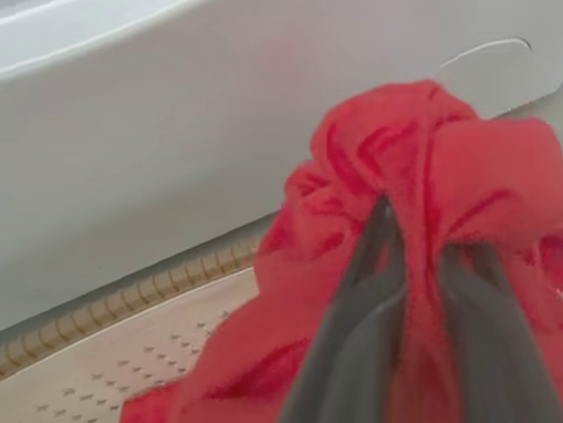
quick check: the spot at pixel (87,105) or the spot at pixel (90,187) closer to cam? spot at pixel (87,105)
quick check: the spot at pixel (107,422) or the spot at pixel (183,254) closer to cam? spot at pixel (107,422)
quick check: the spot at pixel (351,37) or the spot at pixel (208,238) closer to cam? spot at pixel (351,37)
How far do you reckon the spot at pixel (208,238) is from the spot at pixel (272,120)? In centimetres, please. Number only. 13.0
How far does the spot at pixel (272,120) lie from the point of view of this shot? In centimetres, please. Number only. 28.9
